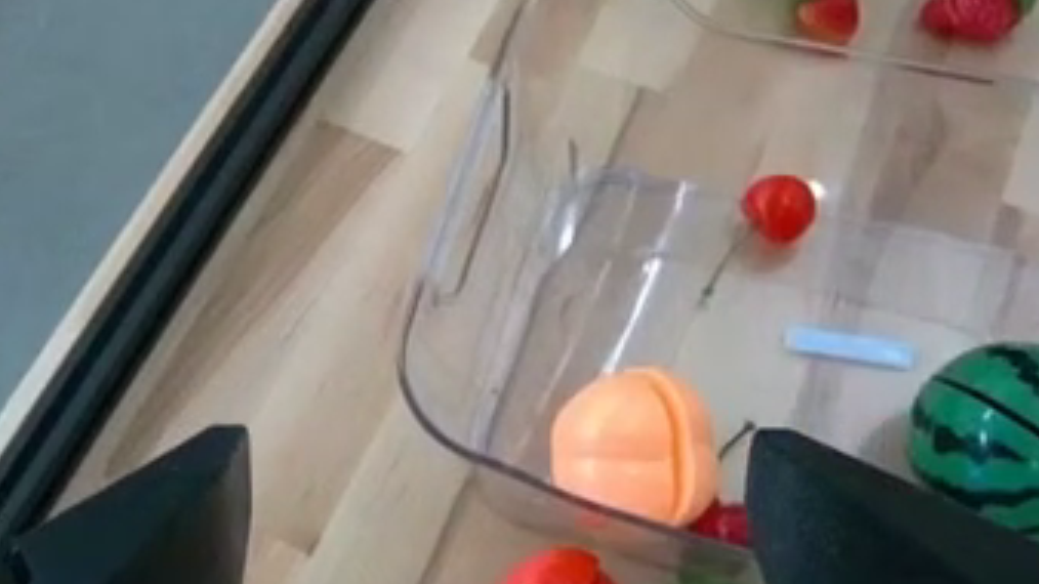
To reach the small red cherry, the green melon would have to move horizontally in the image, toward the left.
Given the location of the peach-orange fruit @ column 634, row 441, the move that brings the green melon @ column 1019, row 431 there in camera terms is 10.8 cm to the left, 0.5 cm down and 2.0 cm forward.
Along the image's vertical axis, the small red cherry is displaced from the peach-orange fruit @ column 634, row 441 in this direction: up.
